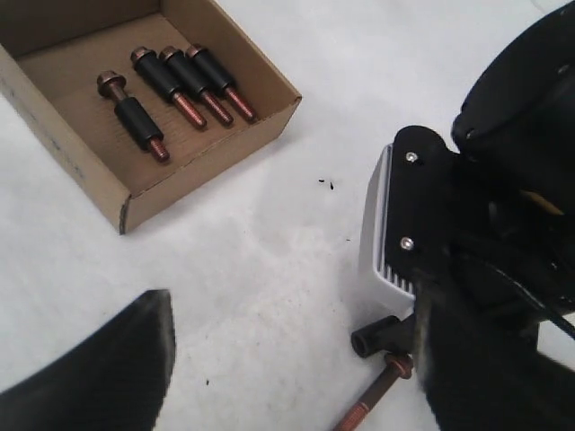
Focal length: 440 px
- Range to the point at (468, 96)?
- It's 211 millimetres away.
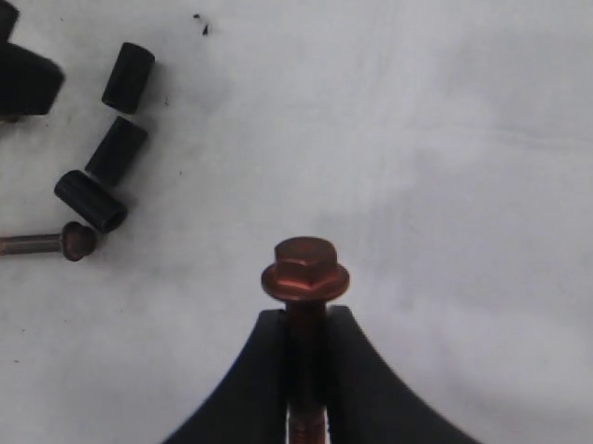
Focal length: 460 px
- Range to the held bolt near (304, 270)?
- It's 92 millimetres away.
